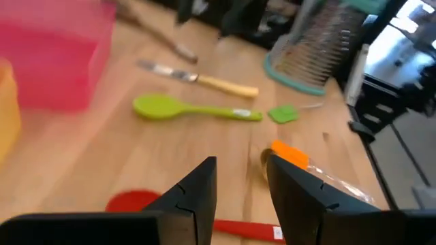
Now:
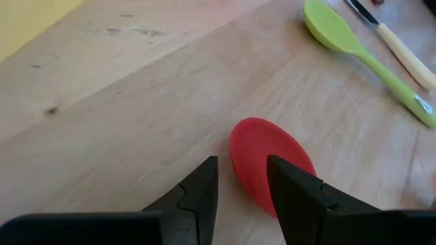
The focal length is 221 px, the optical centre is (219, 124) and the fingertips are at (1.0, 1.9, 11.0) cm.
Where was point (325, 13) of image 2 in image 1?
[149, 100]
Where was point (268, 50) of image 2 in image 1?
[122, 142]
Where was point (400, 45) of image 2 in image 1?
[216, 83]
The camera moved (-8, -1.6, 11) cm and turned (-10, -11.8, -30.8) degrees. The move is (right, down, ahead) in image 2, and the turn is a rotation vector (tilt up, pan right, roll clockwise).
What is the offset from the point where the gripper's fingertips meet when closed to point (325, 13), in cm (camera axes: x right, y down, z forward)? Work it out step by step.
Match in image 1: (149, 100)
Lens distortion: small
Corrected for the turn = (149, 100) rotated by (10, 11.8, 30.8) degrees = (225, 42)
Shift in x = 225 - 325 = -100 px
Pixels from centre = 225 - 219 = 6 px
Depth = (focal length × move right - pixels from centre × move ahead) / shift = (221 × (-8) - 6 × 11) / (-100) = (-1768 - 66) / (-100) = -1834 / (-100) = 18.3 cm
Right of the camera ≈ 8.9 cm
Down from the camera ≈ -9.3 cm
From the fingertips = (right, down, depth) - fingertips = (8.9, -9.3, 18.3) - (1.0, 1.9, 11.0) = (7.9, -11.2, 7.3) cm
Would the fingertips close on that exact spot? no
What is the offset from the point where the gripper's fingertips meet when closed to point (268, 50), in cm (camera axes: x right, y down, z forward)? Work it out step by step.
Match in image 1: (122, 142)
Lens distortion: small
Corrected for the turn = (122, 142) rotated by (10, 11.8, 30.8) degrees = (183, 67)
Shift in x = 183 - 268 = -85 px
Pixels from centre = 183 - 219 = -36 px
Depth = (focal length × move right - pixels from centre × move ahead) / shift = (221 × (-8) - (-36) × 11) / (-85) = (-1768 - (-396)) / (-85) = -1372 / (-85) = 16.1 cm
Right of the camera = (x - centre x) × depth / focal length = (268 - 219) × 16.1 / 221 = 3.6 cm
Down from the camera = (y - centre y) × depth / focal length = (50 - 124) × 16.1 / 221 = -5.4 cm
From the fingertips = (right, down, depth) - fingertips = (3.6, -5.4, 16.1) - (1.0, 1.9, 11.0) = (2.6, -7.3, 5.1) cm
Would the fingertips close on that exact spot? no
